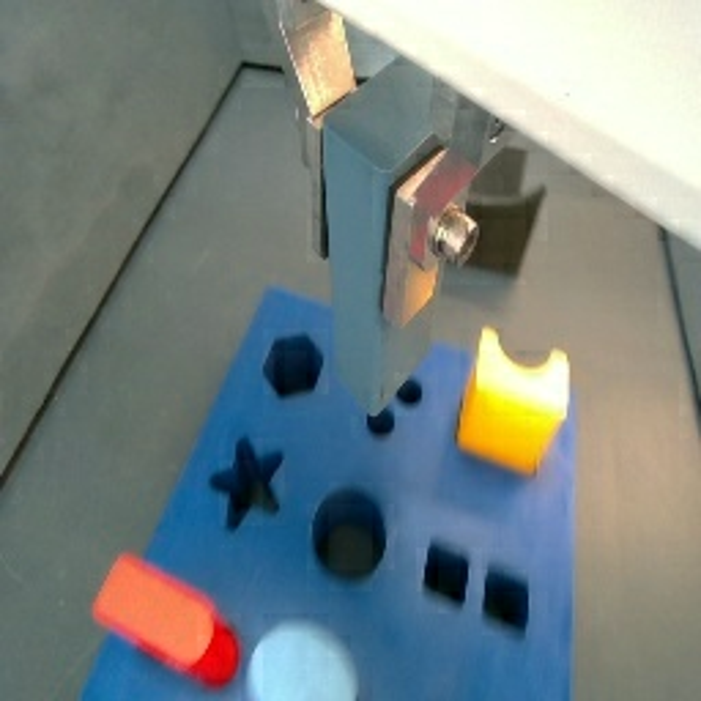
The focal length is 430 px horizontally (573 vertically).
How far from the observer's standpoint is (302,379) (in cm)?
34.1

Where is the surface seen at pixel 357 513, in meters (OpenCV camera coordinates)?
(0.010, 0.078, 0.279)

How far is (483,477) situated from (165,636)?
18.2 centimetres

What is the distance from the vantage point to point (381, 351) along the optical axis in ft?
0.561

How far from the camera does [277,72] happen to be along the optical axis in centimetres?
58.3

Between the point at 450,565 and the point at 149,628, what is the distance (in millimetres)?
161

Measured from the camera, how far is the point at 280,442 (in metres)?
0.273

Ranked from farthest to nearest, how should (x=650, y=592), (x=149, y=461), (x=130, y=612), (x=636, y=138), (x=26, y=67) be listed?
1. (x=26, y=67)
2. (x=149, y=461)
3. (x=650, y=592)
4. (x=130, y=612)
5. (x=636, y=138)

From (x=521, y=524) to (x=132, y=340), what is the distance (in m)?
0.326

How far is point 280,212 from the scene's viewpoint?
0.451 meters

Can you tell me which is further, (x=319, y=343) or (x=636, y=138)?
(x=319, y=343)

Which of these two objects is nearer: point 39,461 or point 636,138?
point 636,138

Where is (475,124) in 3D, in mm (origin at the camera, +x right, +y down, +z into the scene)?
(29, -38, 94)

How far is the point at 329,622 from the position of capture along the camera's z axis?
22.4 centimetres

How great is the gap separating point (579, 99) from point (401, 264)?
7.0 cm

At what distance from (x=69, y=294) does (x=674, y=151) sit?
420 mm

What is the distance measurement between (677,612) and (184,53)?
0.609m

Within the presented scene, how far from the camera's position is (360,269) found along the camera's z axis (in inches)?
5.85

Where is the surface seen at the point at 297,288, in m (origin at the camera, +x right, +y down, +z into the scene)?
(-0.042, -0.045, 0.401)

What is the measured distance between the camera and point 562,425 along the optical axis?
0.276m

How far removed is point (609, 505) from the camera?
301 millimetres

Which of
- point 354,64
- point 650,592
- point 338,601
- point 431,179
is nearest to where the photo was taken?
point 431,179
